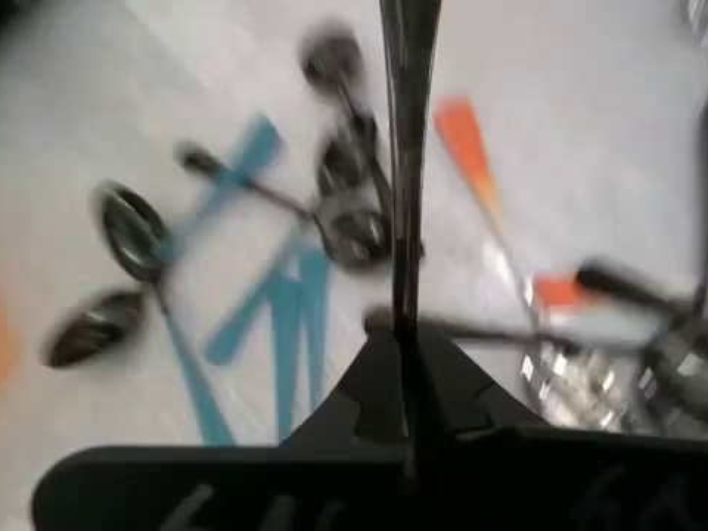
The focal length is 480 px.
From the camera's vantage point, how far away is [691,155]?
0.241m

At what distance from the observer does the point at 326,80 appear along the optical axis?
1.014ft

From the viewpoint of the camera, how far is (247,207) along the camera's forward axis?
30.7cm

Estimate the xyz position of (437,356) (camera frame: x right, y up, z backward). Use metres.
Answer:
(0.015, -0.016, -0.087)

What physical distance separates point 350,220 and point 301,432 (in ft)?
0.706

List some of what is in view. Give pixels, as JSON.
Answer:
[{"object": "dark metal spoon", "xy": [403, 162]}]

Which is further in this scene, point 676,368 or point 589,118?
point 589,118

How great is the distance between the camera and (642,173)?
9.68 inches

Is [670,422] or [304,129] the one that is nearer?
[670,422]

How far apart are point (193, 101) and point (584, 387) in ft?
0.999

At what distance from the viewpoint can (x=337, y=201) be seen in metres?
0.280

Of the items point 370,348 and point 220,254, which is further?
point 220,254

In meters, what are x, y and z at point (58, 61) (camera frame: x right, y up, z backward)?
(-0.247, 0.170, -0.392)

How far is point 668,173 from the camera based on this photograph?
0.242m

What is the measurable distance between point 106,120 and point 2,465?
0.839ft

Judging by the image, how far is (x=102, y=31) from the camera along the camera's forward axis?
15.16 inches

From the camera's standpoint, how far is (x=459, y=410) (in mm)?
68

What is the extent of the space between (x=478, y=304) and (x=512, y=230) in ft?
0.143
